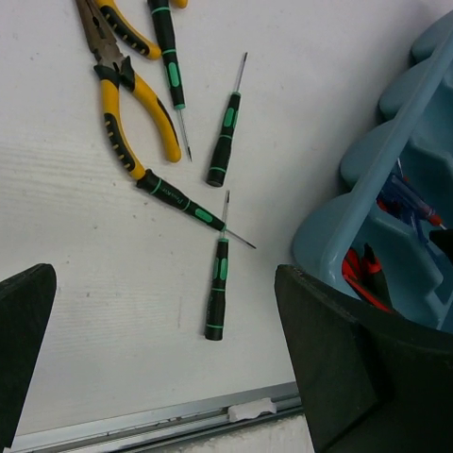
(1) To crop the pliers at pixel <114, 70> out of the photo while keeping the black-green screwdriver at pixel <215, 313>, which edge should you trim from: bottom or top?
Solution: top
(2) If the black-green screwdriver at pixel <215, 313> and the pliers at pixel <114, 70> were packed into a tray keeping their left-to-right order from the photo, which end would the pliers at pixel <114, 70> go in, right or left?
Solution: left
